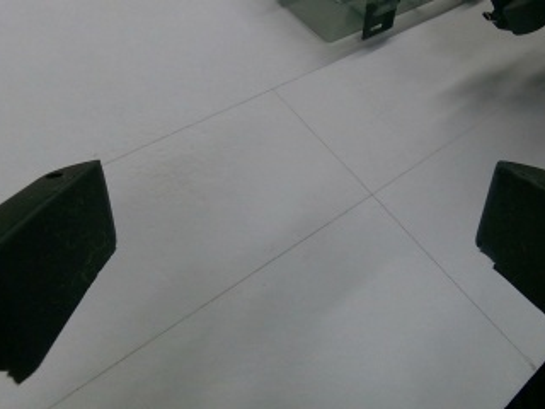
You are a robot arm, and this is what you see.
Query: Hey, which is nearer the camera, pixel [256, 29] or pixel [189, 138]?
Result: pixel [189, 138]
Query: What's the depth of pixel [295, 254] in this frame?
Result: approx. 18 centimetres
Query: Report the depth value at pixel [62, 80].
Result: approx. 22 centimetres
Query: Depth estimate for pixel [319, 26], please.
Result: approx. 26 centimetres
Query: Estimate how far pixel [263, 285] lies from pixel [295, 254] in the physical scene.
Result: approx. 2 centimetres
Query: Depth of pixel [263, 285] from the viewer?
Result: approx. 17 centimetres
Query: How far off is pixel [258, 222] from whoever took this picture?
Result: approx. 19 centimetres
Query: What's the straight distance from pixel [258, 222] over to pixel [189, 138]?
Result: approx. 6 centimetres
